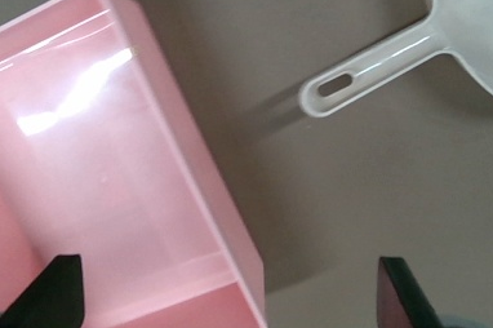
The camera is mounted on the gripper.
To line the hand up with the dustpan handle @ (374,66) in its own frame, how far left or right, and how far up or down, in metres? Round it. right: 0.11 metres / up: 0.06 metres
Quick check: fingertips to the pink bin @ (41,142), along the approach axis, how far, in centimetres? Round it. about 33 centimetres
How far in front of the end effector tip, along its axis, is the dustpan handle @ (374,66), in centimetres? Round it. about 30 centimetres
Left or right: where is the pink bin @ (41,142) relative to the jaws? left
